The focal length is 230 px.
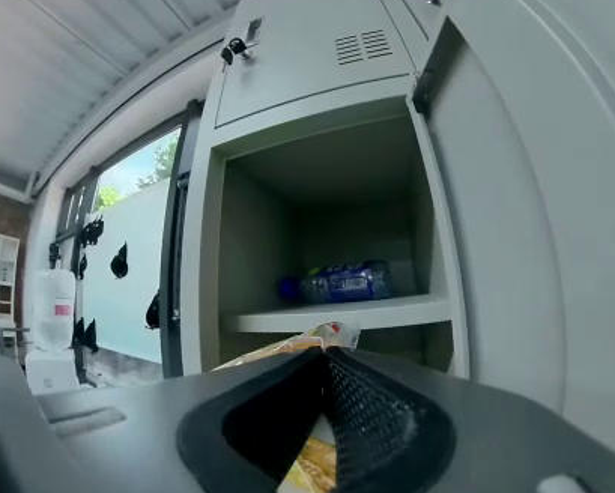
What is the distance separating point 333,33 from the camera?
9.41 inches

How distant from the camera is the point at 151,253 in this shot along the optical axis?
136.9cm

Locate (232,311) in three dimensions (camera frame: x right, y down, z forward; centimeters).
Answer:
(-10.9, 9.4, 31.7)

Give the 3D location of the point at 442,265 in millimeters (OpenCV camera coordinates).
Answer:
(164, 24, 248)

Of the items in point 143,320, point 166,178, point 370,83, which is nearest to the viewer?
point 370,83

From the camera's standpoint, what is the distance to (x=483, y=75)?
0.305ft

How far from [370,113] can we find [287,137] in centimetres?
9.8

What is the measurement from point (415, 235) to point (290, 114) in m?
0.346

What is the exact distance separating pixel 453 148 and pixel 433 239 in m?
0.154

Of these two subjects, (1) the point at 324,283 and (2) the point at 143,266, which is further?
(2) the point at 143,266

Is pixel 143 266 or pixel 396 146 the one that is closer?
pixel 396 146

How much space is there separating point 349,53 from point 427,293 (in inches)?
15.24

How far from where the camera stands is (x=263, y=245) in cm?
43.1

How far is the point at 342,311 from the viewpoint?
9.23 inches

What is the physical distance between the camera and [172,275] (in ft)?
3.849

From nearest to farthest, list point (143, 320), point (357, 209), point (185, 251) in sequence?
point (185, 251), point (357, 209), point (143, 320)

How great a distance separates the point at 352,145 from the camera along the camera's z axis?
0.307 m

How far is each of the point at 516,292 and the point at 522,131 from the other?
0.088 m

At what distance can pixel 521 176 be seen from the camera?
0.085 metres

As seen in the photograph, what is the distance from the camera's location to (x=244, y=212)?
37.8 centimetres

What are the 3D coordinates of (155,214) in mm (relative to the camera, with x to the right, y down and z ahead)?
(-1042, -214, 1417)

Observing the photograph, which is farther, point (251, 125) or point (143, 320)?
point (143, 320)

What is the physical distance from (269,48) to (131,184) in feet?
6.627
